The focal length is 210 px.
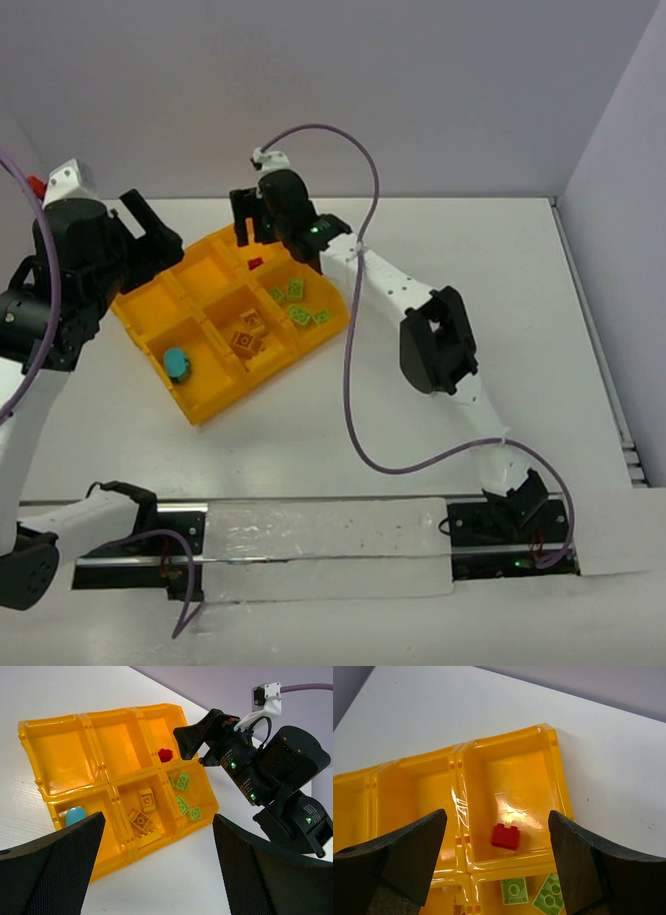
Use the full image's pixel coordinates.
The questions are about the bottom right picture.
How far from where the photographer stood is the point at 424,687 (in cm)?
37.5

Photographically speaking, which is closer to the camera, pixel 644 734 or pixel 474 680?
pixel 644 734

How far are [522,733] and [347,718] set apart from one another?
1.195 feet

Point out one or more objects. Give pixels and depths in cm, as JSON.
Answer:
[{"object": "green legos", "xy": [515, 891], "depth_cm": 24.6}]

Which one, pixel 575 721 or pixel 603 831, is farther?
pixel 575 721

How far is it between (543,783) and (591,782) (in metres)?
0.063

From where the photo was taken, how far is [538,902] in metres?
0.240

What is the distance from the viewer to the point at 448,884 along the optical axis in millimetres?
211

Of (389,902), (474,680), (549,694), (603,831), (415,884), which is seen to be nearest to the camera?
(389,902)

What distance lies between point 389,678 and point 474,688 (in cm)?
18.8

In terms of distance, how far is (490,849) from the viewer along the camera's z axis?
0.843 feet

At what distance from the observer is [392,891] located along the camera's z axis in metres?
0.082

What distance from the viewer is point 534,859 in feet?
0.654

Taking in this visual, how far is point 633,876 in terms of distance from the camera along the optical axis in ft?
0.168

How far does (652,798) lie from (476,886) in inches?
9.41

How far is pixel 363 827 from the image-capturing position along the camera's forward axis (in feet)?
0.814

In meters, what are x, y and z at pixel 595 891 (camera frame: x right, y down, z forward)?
(0.033, 0.037, 0.072)

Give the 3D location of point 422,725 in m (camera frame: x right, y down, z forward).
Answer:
(-0.143, -0.112, 0.358)
